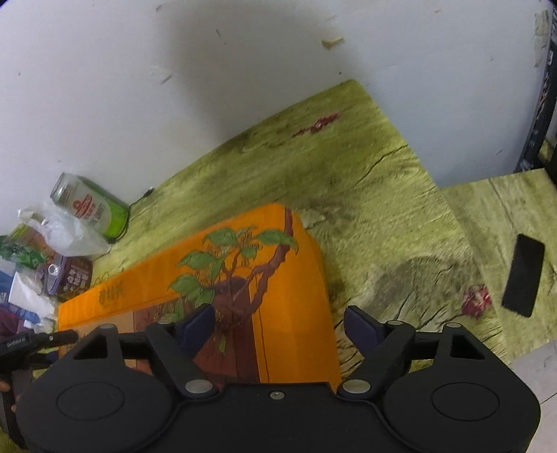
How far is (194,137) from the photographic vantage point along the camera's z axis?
395 millimetres

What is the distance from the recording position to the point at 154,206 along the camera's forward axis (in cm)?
43.5

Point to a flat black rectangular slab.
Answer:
(523, 276)

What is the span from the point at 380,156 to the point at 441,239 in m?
0.111

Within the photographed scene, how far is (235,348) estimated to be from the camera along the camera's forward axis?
14.1 centimetres

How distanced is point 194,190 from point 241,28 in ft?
0.798

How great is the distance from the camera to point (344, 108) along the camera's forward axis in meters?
0.322

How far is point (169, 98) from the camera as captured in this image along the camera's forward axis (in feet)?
1.085

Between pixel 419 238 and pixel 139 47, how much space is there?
1.271 feet

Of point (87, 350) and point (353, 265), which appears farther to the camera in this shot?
point (353, 265)

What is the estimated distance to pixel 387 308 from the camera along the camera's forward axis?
19.0 cm

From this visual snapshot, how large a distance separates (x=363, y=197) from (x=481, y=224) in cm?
39.7

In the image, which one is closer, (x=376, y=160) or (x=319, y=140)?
(x=376, y=160)

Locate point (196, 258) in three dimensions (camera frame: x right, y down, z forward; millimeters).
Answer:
(-59, 23, 188)

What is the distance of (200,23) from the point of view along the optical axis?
0.252m

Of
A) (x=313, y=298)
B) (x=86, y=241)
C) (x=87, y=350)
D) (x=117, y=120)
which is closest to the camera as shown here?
(x=87, y=350)

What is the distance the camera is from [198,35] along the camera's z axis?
0.266 meters

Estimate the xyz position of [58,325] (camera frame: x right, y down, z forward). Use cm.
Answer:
(-33.3, 14.1, 28.2)
